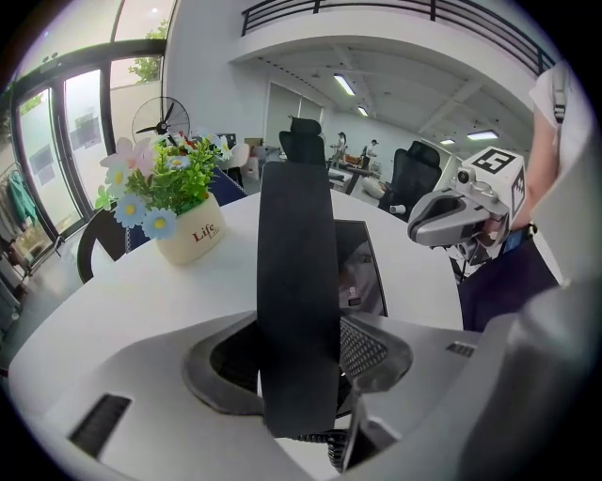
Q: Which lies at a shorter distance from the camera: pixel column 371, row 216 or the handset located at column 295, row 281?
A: the handset located at column 295, row 281
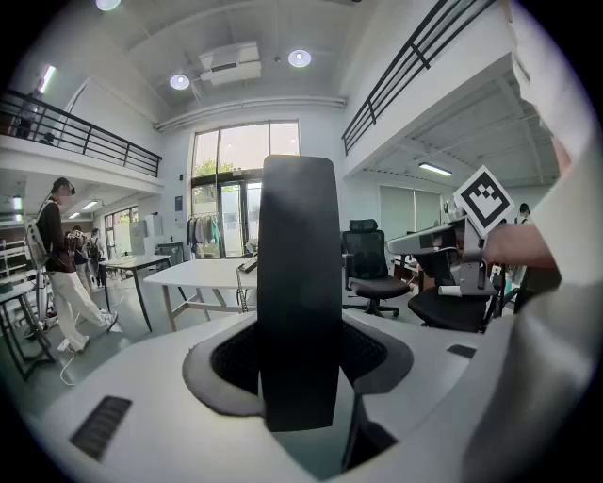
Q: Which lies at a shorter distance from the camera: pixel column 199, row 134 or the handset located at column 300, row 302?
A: the handset located at column 300, row 302
